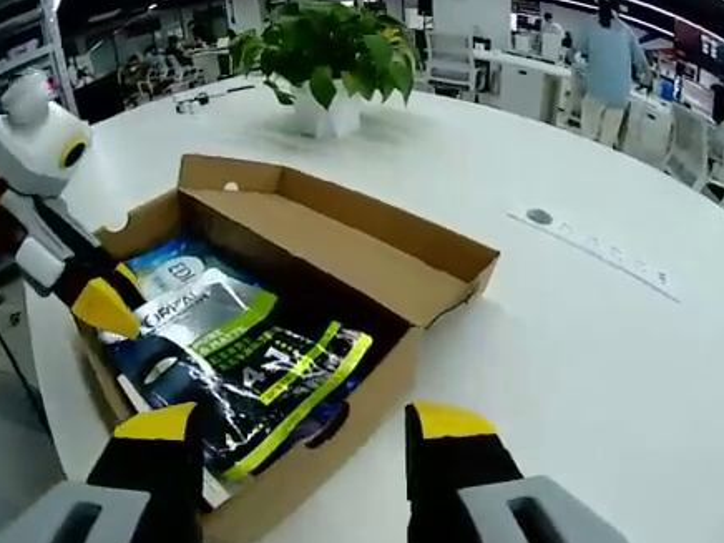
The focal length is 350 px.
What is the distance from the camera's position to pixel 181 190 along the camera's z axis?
12.67 inches

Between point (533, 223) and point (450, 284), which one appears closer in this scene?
point (450, 284)

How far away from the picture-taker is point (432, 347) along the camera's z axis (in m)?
0.29

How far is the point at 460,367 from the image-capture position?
27.4 centimetres

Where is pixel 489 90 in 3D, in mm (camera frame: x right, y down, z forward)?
(1392, -1825, 3126)

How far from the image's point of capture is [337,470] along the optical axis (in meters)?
0.21

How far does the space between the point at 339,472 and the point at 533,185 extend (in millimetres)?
526

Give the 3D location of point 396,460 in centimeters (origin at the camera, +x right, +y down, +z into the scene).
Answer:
(2.8, 12.9, 21.5)

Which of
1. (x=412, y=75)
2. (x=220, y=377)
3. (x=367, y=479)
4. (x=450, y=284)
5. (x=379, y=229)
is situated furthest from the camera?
(x=412, y=75)

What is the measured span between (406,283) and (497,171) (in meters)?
0.41

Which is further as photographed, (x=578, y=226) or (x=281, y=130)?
(x=281, y=130)

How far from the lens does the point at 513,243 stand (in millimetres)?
406

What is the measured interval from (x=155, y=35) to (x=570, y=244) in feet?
22.63

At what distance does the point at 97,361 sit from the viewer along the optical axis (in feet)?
0.56

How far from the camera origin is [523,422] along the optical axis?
0.762 feet

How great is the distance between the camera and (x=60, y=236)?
192 mm

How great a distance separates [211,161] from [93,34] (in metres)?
6.81

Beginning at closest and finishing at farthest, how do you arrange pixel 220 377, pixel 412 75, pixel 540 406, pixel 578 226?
pixel 220 377 → pixel 540 406 → pixel 578 226 → pixel 412 75

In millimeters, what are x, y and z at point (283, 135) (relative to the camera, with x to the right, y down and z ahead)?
(-167, -300, 714)

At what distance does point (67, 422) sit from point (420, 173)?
572mm

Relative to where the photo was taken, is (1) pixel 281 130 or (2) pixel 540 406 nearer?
(2) pixel 540 406

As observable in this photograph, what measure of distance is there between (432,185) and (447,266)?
22.4cm

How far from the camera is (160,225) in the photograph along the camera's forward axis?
1.056 ft
